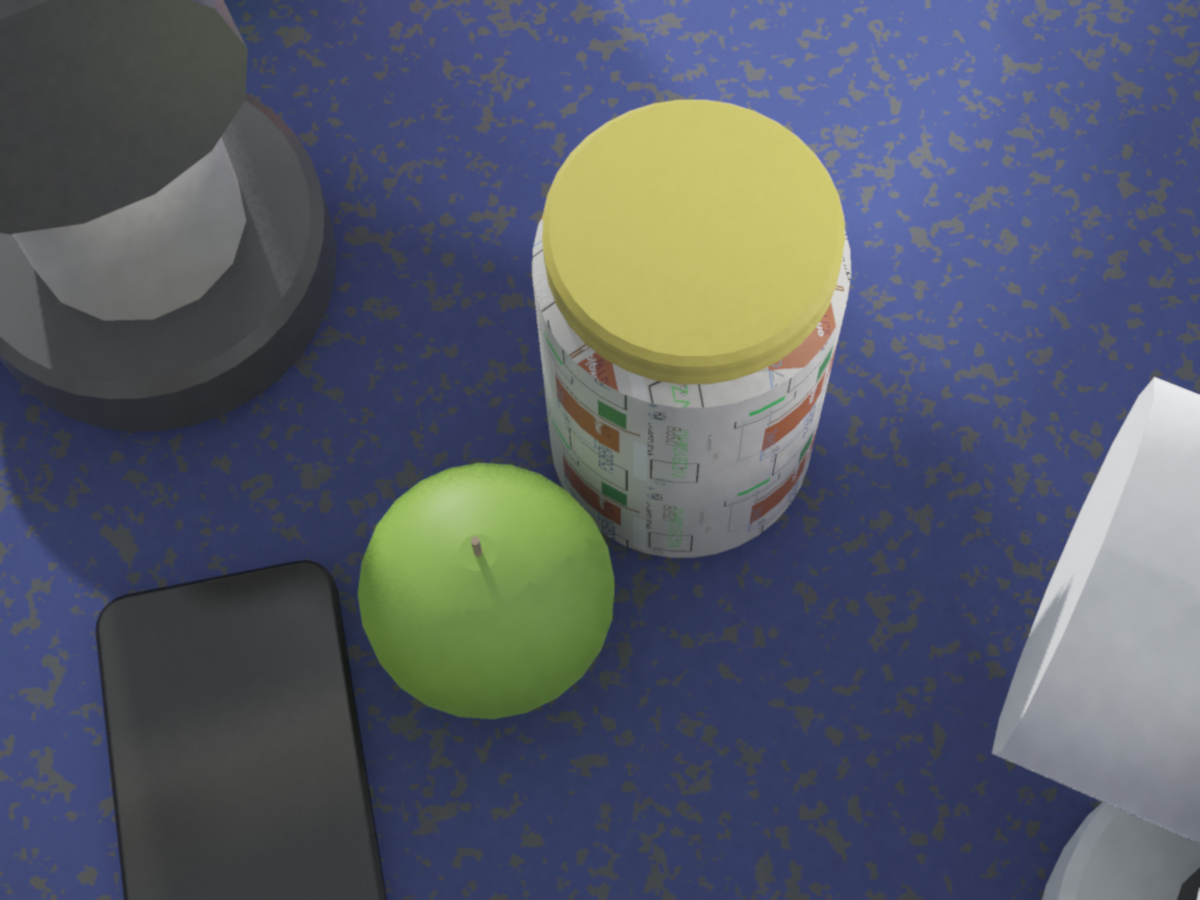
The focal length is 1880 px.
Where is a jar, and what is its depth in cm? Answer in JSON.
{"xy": [688, 322], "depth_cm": 47.3}
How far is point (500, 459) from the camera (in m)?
0.618
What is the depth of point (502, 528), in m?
0.535
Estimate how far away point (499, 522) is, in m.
0.535
